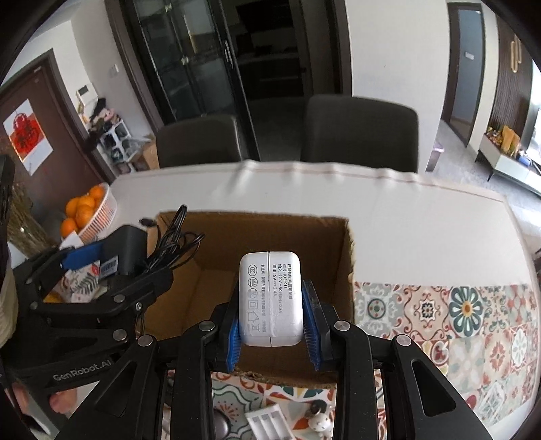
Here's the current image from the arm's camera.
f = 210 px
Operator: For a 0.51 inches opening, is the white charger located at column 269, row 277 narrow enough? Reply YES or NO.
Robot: NO.
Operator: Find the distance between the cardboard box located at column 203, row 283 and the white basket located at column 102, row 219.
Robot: Approximately 17.5 inches.
